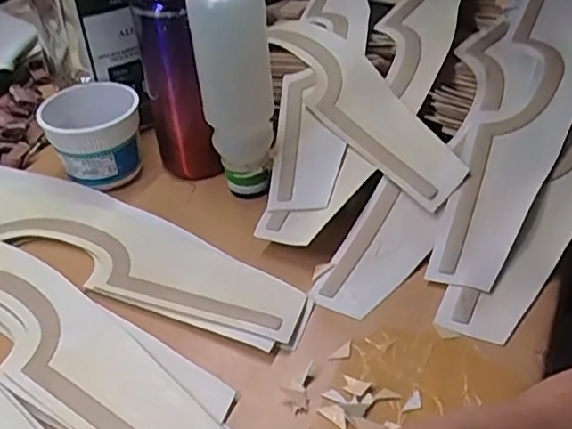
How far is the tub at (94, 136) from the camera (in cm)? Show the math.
Opposite edges: (96, 82), (96, 189)
Actual span ≈ 10.4 cm
Span in pixels = 189 - 82 = 107 px
Focal length ≈ 610 px
Depth = focal length × actual span / span in pixels = 610 × 10.4 / 107 = 59.3 cm
